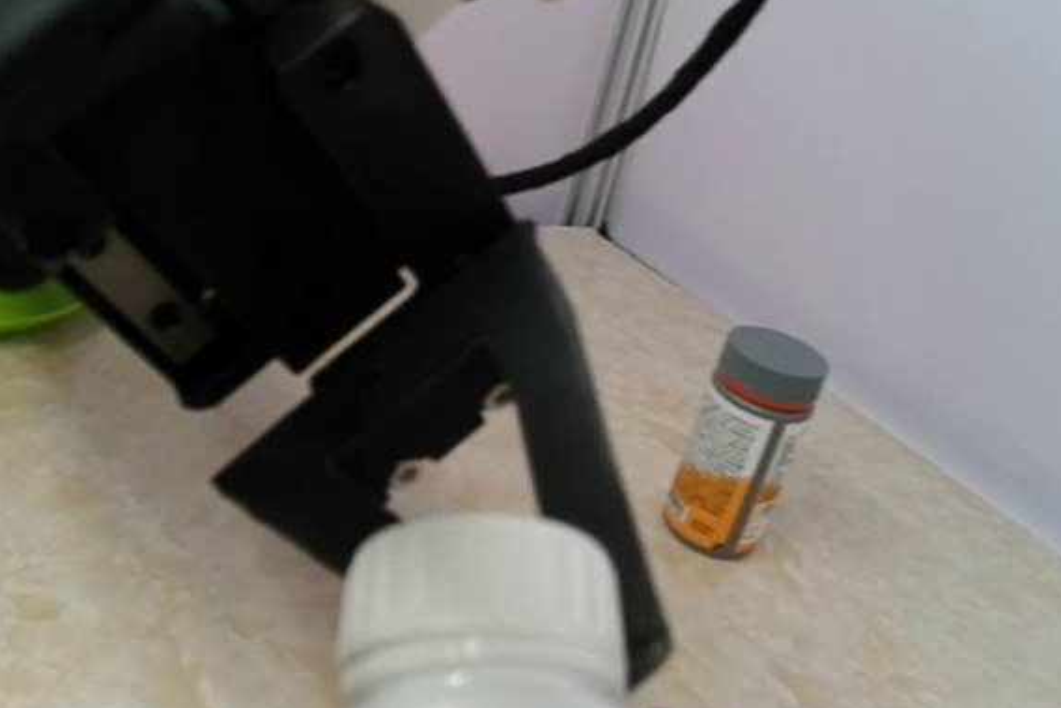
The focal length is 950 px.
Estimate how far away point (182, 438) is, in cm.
45.5
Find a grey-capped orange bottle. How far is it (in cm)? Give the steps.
Location: (740, 441)
Edges: (702, 554), (785, 332)
Size in the image = √((785 − 702)² + (554 − 332)²) = 237 px
True size ≈ 11.9 cm
Distance from the camera = focal length × true size ÷ size in the image = 950 × 11.9 ÷ 237 = 47.7 cm
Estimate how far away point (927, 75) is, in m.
0.654
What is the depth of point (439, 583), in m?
0.099
